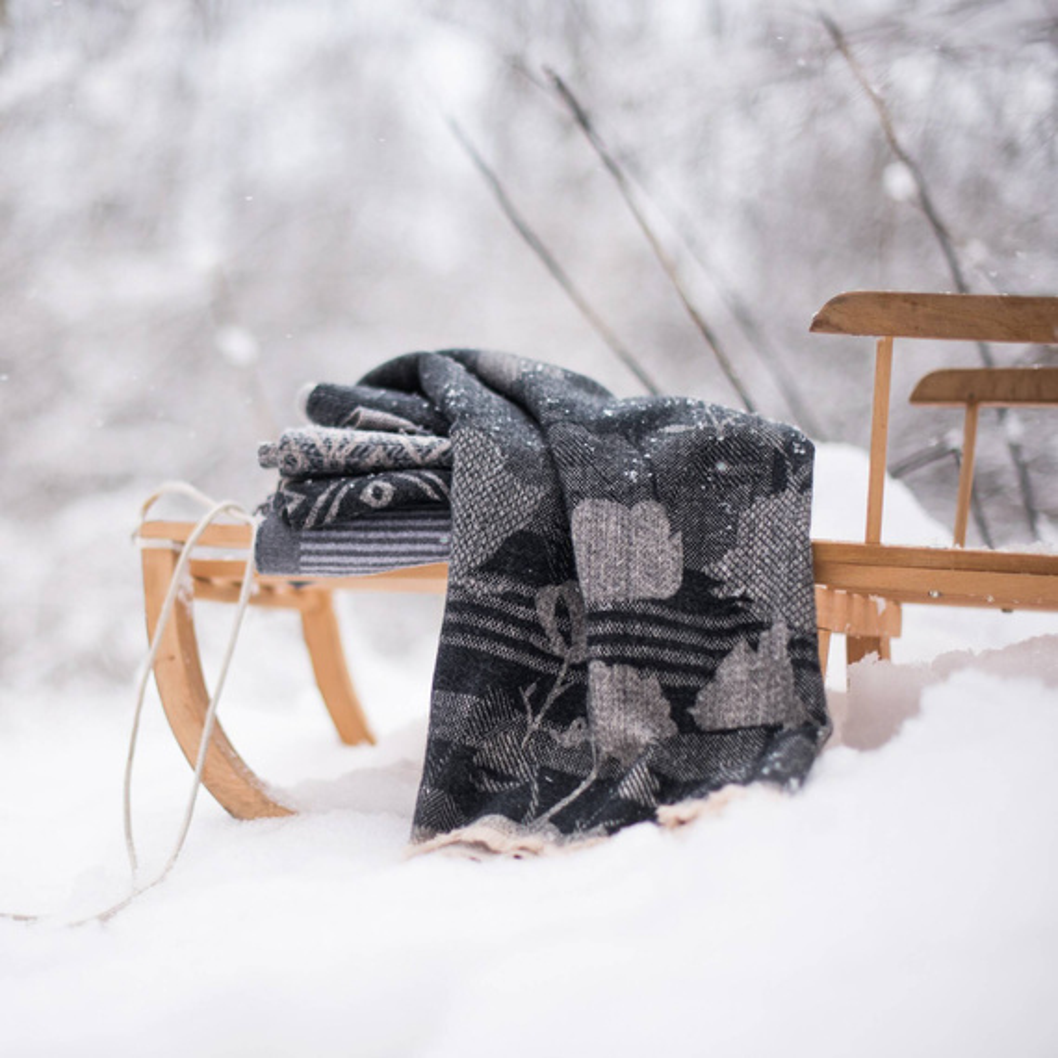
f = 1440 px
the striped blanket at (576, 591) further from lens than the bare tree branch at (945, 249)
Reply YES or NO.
NO
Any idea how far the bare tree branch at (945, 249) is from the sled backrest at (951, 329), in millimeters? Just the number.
990
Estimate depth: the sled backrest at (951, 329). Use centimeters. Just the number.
126.1
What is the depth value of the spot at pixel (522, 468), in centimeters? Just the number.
135.1
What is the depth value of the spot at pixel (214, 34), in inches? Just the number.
96.7
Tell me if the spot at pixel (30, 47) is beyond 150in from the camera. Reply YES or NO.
NO
